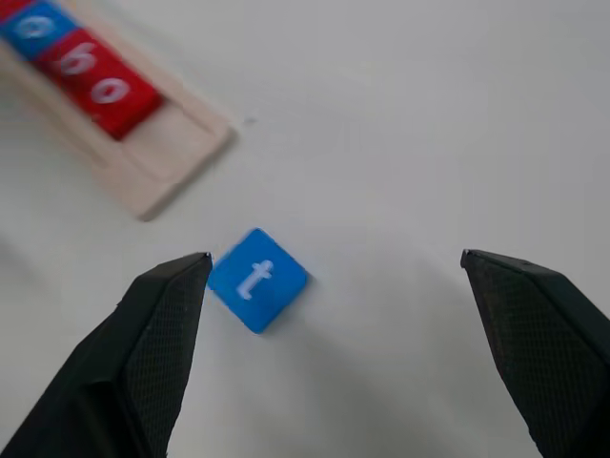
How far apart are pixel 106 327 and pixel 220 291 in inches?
3.43

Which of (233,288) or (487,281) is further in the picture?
(233,288)

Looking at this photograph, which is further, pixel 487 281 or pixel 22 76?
pixel 22 76

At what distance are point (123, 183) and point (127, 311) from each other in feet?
0.410

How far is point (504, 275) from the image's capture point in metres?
0.083

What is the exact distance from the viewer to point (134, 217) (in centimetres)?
17.2

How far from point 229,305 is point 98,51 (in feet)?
0.492

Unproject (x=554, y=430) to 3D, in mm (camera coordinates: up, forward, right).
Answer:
(-36, 67, 46)

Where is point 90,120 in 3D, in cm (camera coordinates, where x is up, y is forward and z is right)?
(5.4, 18.5, -10.4)

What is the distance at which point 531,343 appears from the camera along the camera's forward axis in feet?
0.239

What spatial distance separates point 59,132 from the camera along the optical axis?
0.184 meters

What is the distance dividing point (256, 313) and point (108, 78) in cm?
14.0

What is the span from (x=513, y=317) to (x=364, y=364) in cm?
7.6

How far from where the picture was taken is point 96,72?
188 millimetres

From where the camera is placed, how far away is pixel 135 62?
0.649 ft

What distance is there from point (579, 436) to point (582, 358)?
0.044 ft

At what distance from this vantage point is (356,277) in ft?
0.529

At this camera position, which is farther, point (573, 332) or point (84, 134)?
point (84, 134)

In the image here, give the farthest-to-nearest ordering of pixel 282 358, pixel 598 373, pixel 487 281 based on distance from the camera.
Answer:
pixel 282 358, pixel 487 281, pixel 598 373

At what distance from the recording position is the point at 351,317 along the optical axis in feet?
0.508

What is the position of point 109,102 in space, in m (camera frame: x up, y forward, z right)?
(0.062, 0.183, -0.094)

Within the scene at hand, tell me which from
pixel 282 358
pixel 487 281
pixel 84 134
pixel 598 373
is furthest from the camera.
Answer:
pixel 84 134

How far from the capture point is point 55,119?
0.185m
